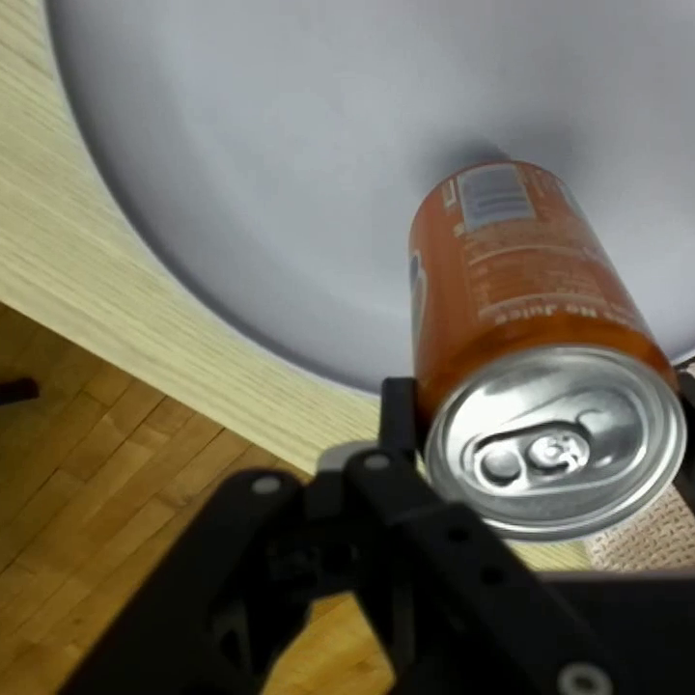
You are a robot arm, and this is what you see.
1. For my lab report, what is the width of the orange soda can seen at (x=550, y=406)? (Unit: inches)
approx. 2.0 inches
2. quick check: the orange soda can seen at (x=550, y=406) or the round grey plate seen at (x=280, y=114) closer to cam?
the orange soda can
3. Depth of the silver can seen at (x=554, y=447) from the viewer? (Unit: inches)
approx. 5.8 inches
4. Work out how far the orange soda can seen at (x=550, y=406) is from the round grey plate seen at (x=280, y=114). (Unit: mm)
approx. 146 millimetres
